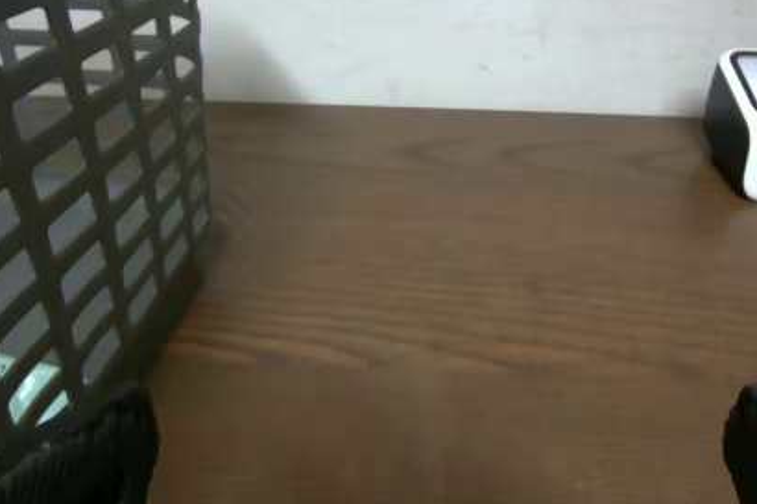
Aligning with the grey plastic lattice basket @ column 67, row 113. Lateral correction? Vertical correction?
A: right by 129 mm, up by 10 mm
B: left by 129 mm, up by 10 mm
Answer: B
